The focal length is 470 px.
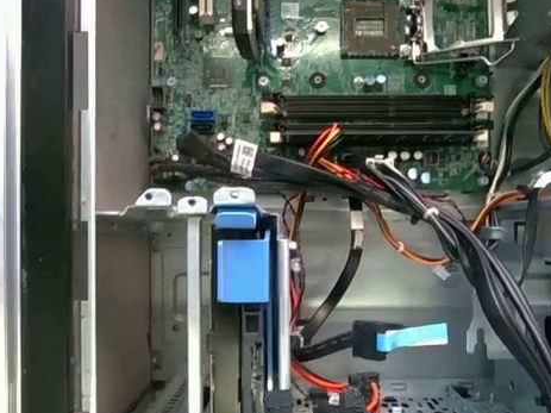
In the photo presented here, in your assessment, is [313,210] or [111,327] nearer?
[111,327]

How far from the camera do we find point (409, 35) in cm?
34.0

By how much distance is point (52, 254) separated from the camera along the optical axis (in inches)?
7.21

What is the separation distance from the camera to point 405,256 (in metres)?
0.350

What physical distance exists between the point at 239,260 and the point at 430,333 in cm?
8.2

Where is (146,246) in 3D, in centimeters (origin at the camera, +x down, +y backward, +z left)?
(2.9, -34.3, 9.3)

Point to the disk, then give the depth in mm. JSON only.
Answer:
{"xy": [243, 260], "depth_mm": 198}

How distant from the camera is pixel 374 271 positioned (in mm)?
351

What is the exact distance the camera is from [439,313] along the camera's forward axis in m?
0.348

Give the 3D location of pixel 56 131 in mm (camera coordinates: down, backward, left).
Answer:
(-29, -186, 85)

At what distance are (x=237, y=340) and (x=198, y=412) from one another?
0.034 meters

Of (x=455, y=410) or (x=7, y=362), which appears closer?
(x=455, y=410)

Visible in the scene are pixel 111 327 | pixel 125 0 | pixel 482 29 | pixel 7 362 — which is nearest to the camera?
pixel 111 327

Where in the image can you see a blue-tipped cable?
[408, 338]

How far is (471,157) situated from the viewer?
0.336m

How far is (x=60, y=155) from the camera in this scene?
18.5 centimetres

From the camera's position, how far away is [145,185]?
0.331 meters

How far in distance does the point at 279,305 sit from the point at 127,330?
0.130 m

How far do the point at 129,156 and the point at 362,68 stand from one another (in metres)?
0.174
